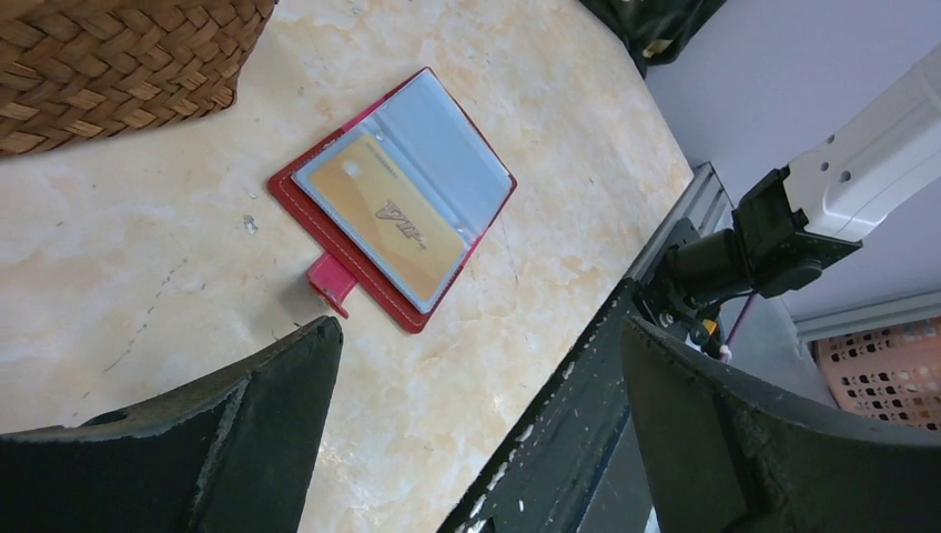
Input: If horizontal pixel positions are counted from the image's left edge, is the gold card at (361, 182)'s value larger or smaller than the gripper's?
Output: smaller
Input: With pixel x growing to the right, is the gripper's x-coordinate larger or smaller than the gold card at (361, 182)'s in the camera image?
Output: larger
